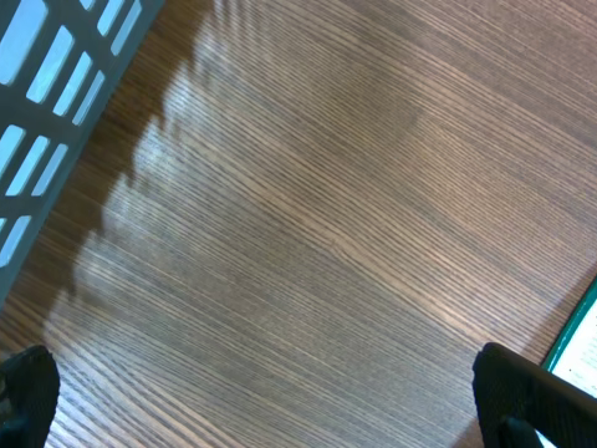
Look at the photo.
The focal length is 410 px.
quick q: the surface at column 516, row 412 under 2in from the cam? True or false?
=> false
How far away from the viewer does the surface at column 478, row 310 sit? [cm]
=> 25.1cm
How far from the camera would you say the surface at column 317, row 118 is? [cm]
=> 24.2cm
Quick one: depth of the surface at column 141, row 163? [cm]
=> 23.3cm
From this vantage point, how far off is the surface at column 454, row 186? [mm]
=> 250mm
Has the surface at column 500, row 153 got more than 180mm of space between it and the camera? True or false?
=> true
